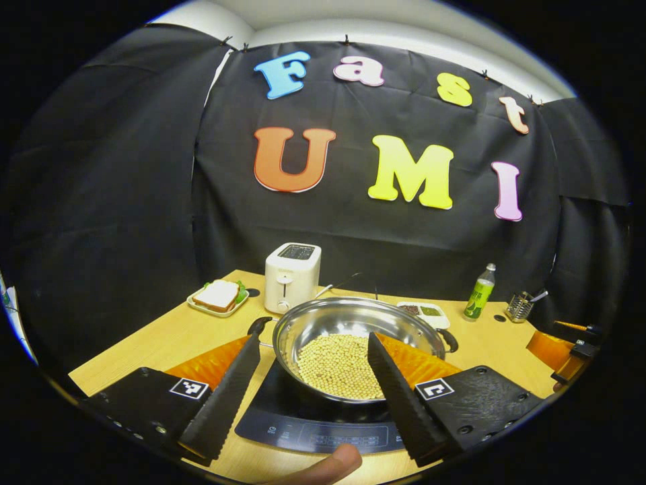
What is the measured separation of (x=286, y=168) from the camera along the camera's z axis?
73.8 centimetres

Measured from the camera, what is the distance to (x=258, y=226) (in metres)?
0.774

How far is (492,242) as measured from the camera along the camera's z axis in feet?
2.274

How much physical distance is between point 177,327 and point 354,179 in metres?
0.740

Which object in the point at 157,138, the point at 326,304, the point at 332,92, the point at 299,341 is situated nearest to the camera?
the point at 299,341

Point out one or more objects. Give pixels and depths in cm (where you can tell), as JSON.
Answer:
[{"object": "table", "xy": [174, 337], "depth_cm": 31.6}, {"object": "cooktop", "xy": [308, 417]}, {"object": "toaster", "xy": [293, 276], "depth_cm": 48.0}, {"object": "sandwich plate", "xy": [219, 298], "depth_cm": 45.7}, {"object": "pot", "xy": [354, 347], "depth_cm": 33.2}]

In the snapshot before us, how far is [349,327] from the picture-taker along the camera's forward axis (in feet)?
1.244

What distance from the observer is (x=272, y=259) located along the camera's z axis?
497 millimetres

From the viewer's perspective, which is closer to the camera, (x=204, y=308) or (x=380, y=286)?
(x=204, y=308)

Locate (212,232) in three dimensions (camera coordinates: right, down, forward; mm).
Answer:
(-427, -45, 759)

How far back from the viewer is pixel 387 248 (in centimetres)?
77.8

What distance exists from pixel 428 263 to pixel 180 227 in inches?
37.19

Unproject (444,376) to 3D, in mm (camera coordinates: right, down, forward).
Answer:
(57, 70, 69)

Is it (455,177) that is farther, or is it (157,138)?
(455,177)

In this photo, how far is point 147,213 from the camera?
522 millimetres

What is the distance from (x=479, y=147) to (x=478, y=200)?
10.47 inches

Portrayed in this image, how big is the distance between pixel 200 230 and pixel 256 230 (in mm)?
231

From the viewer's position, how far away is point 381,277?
80.2 cm
